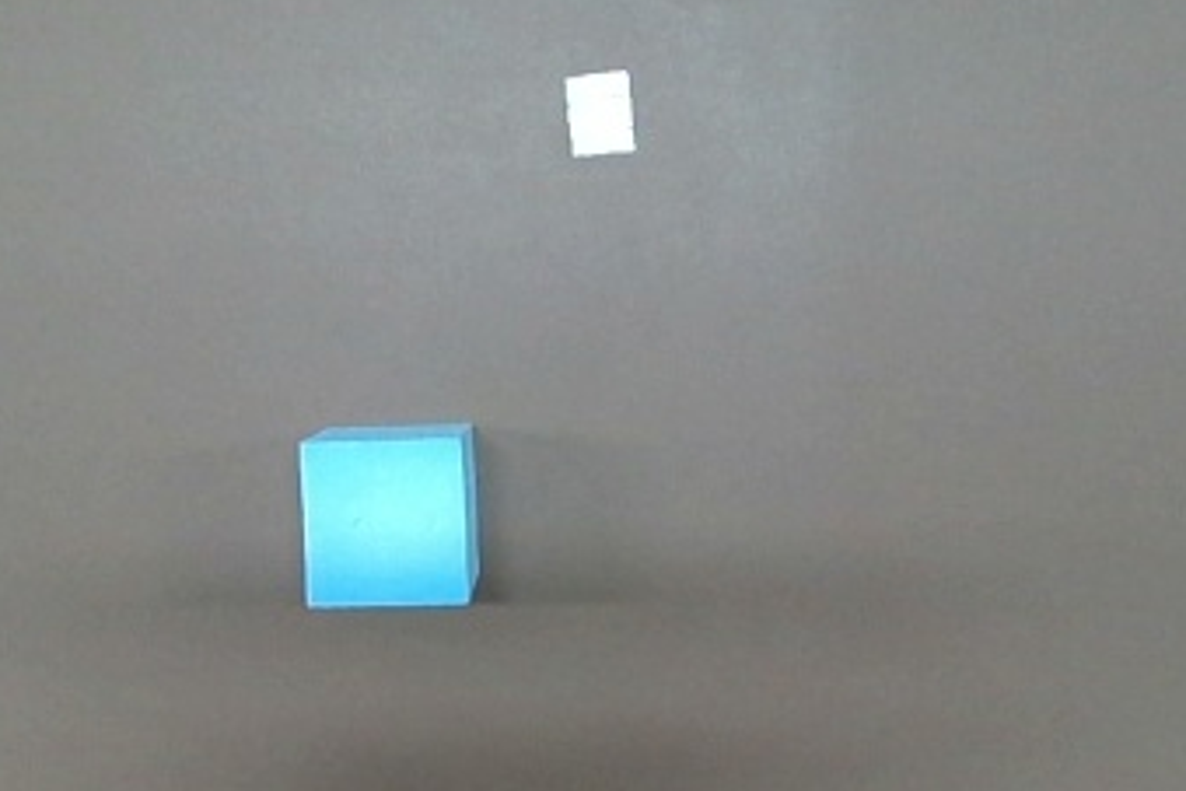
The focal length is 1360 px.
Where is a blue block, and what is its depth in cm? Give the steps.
Pixel: (390, 491)
Endpoints: (386, 429), (393, 608)
Size in pixels = √((393 - 386)² + (608 - 429)²) = 179 px
Actual size ≈ 6.4 cm
Depth = focal length × actual size / size in pixels = 1360 × 6.4 / 179 = 48.6 cm
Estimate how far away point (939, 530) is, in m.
0.533
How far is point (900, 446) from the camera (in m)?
0.528
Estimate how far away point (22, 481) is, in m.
0.546
